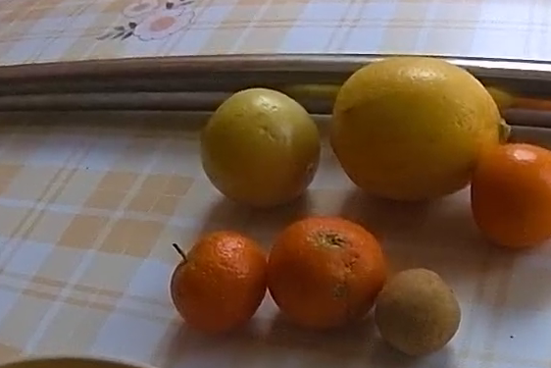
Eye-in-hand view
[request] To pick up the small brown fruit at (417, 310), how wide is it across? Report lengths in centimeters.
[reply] ~2.7 centimeters
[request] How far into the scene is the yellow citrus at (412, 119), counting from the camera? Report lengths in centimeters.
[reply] ~24.3 centimeters
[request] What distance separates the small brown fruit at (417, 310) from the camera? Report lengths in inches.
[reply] ~8.5 inches
